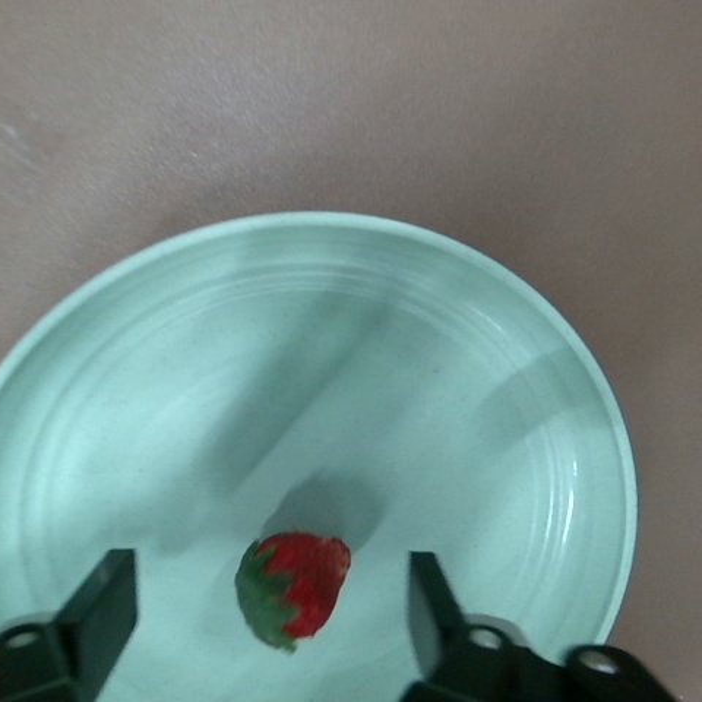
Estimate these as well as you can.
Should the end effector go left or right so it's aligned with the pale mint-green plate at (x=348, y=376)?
right
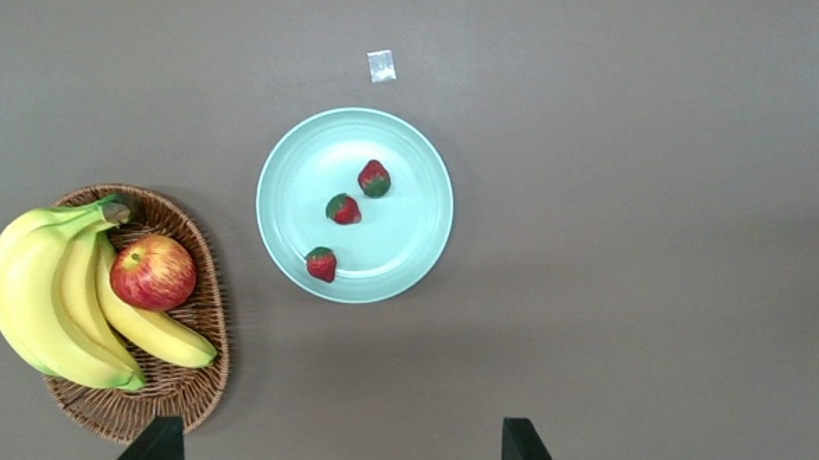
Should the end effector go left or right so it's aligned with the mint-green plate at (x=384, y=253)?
right
